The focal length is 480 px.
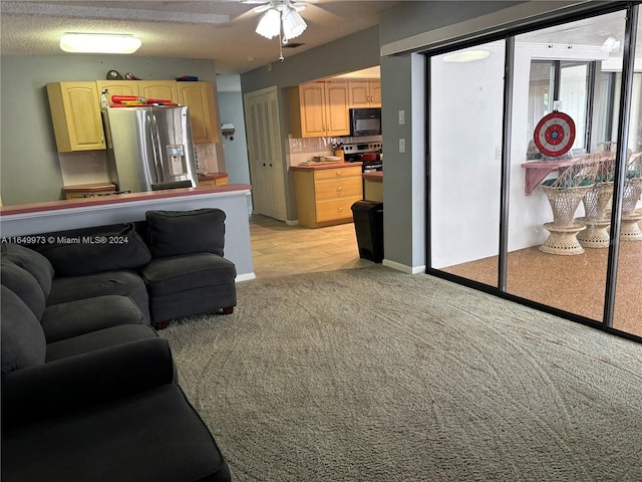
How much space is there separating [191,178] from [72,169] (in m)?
1.42

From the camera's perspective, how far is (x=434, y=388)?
2.47 m

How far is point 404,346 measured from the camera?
9.71 feet

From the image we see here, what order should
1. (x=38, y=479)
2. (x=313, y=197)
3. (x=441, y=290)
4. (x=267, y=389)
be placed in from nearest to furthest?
(x=38, y=479) → (x=267, y=389) → (x=441, y=290) → (x=313, y=197)

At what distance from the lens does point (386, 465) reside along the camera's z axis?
6.31 ft

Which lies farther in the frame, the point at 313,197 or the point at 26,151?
the point at 313,197

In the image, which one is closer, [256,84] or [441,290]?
[441,290]

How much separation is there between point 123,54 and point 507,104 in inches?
175

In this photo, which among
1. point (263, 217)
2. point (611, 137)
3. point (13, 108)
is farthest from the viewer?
point (263, 217)

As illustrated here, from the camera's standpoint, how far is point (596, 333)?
9.84 ft

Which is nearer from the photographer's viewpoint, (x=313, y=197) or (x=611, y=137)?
(x=611, y=137)

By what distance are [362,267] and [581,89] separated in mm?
2378

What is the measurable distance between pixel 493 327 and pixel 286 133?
14.9ft

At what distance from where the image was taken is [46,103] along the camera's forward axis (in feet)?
17.9

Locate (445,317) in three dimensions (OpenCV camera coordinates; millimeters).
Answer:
(880, 541, 3383)

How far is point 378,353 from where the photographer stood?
114 inches

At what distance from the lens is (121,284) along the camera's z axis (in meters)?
3.05

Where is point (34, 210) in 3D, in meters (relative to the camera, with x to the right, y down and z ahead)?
(-2.07, -0.22, 3.48)

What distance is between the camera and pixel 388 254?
4707 mm

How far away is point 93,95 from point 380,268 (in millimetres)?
3779

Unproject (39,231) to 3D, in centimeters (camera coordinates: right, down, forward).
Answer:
(-208, -7, 355)

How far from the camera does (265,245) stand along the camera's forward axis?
5934 mm

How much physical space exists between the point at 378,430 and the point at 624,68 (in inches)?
94.7
